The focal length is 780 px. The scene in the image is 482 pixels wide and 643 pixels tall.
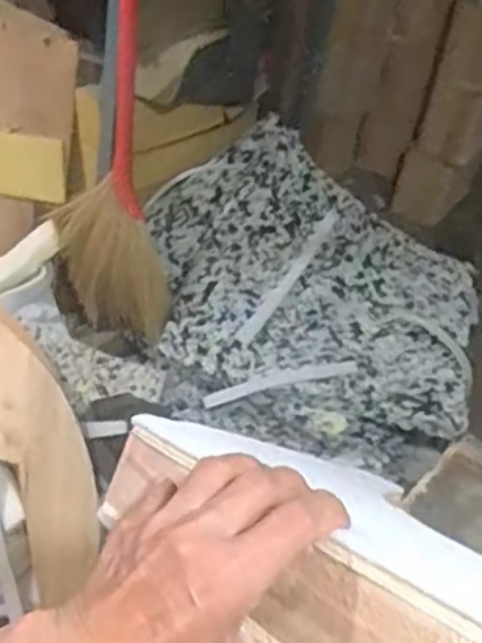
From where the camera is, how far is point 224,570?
31.9 cm

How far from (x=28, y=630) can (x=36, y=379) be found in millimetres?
1355

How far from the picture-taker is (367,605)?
31.9cm

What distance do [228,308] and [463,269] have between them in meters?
0.693

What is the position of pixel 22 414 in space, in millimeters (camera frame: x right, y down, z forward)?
(-459, 195, 1607)

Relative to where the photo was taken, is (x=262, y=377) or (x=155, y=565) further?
(x=262, y=377)

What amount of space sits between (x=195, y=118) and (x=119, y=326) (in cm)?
52.6

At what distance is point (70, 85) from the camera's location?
172.1 cm

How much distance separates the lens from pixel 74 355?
5.773 feet

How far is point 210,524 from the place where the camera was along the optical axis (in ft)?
1.107

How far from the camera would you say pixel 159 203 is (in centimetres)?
178.8

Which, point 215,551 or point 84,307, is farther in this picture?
point 84,307

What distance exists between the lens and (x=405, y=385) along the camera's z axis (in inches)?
68.06

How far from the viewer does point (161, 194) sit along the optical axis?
1.798 m

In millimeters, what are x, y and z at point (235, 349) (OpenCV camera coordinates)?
(-15, 61, 1738)

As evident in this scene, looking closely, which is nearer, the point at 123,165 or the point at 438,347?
the point at 123,165

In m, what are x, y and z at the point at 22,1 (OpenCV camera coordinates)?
(-0.470, -0.688, 1.649)

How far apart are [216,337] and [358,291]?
0.391 meters

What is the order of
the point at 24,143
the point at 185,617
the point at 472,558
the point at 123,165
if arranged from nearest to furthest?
the point at 185,617, the point at 472,558, the point at 123,165, the point at 24,143

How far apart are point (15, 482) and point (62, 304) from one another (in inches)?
17.88

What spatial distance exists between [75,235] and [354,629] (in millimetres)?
1457

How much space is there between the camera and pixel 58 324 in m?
1.829

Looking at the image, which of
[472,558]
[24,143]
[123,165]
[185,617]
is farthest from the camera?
[24,143]
